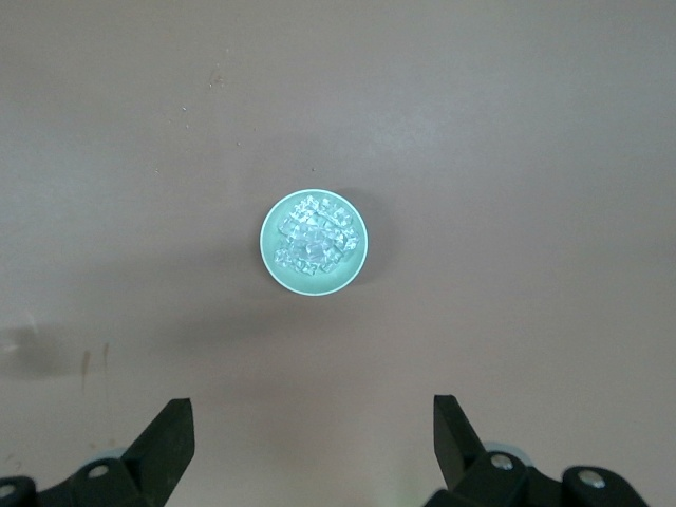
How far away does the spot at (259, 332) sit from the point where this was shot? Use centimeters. about 58.5 cm
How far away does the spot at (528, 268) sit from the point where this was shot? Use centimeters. about 56.7 cm
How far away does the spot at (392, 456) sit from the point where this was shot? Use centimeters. about 62.2 cm
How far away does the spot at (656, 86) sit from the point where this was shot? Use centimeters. about 52.3 cm
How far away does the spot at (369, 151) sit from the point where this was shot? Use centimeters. about 54.0 cm
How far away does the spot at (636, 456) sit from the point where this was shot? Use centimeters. about 62.1 cm
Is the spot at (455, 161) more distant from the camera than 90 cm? no
